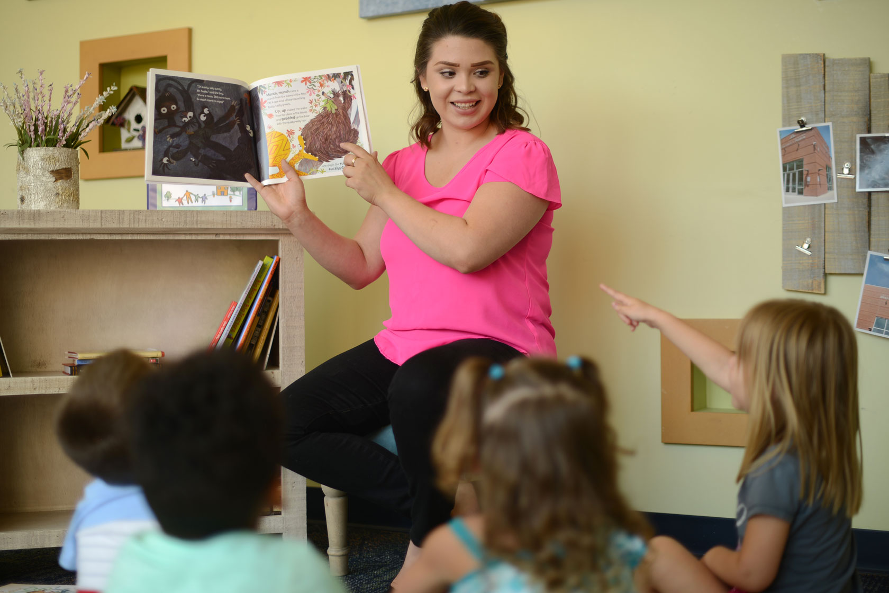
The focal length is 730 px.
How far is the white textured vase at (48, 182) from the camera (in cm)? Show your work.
Endpoints: (17, 178), (79, 178)
Physical span ≈ 14.5 cm
Span in pixels = 79 − 17 = 62 px
Distance from the camera = focal length × physical span ÷ span in pixels = 730 × 14.5 ÷ 62 = 170.7 cm
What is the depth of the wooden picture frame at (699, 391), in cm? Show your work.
Endpoints: (705, 319), (705, 445)
Physical span ≈ 32.6 cm
Span in pixels = 445 − 319 = 126 px
Distance from the camera = focal length × physical span ÷ span in pixels = 730 × 32.6 ÷ 126 = 188.9 cm
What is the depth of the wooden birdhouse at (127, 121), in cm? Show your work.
Endpoints: (132, 86), (130, 149)
Physical span ≈ 20.7 cm
Span in pixels = √((132 − 130)² + (149 − 86)²) = 63 px
Distance from the camera = focal length × physical span ÷ span in pixels = 730 × 20.7 ÷ 63 = 239.9 cm
